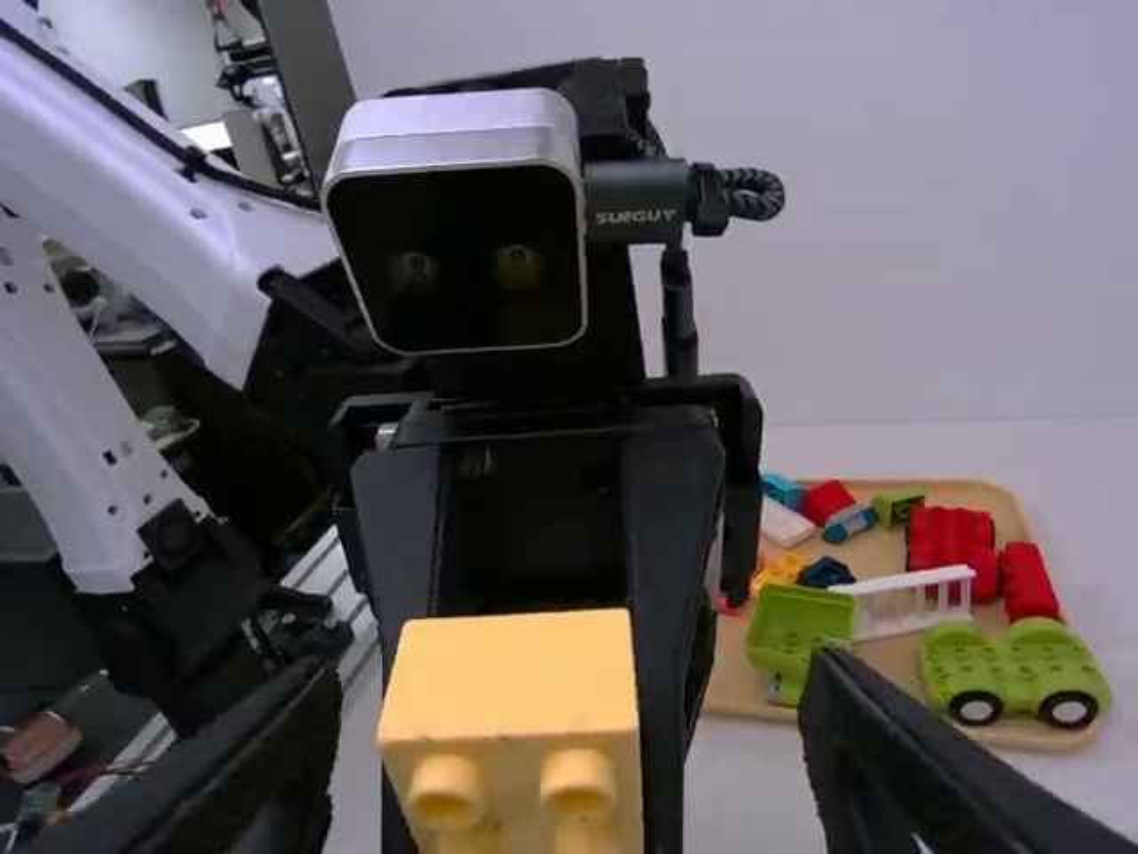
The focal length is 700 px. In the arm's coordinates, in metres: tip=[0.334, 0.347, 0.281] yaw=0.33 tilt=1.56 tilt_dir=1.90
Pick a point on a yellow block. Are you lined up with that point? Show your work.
Yellow block: pixel (507, 721)
Where the gripper would land if it went straight down: (576, 691)
Error right in the image: about -0.007 m
Error up in the image: about -0.011 m
Image right, in the arm's axes = (cos(yaw), sin(yaw)) = (cos(0.33), sin(0.33)) = (0.946, 0.324)
Image up, in the arm's axes = (-sin(yaw), cos(yaw)) = (-0.324, 0.946)
Move = error right * image right + error up * image up = -0.007 * (0.946, 0.324) + (-0.011) * (-0.324, 0.946) = (-0.003, -0.013) m
Target = tip + move = (0.334, 0.347) + (-0.003, -0.013) = (0.331, 0.334) m
Distance to move = sqrt((-0.003)^2 + (-0.013)^2) = 0.013 m
Lined up (within 0.02 m)? 0.013 < 0.02, so yes
